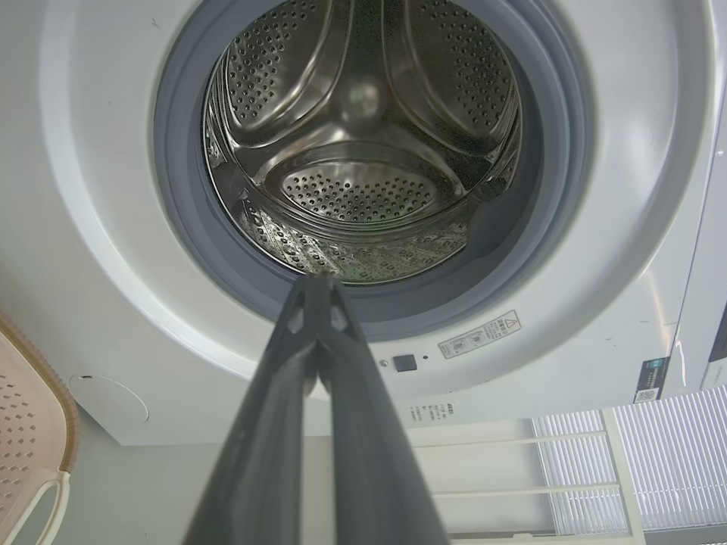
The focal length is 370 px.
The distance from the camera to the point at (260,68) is 24.3 inches.
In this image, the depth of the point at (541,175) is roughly 11.9 inches.
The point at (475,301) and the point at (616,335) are 5.2 inches apart.
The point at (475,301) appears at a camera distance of 14.7 inches.
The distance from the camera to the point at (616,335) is 14.6 inches.
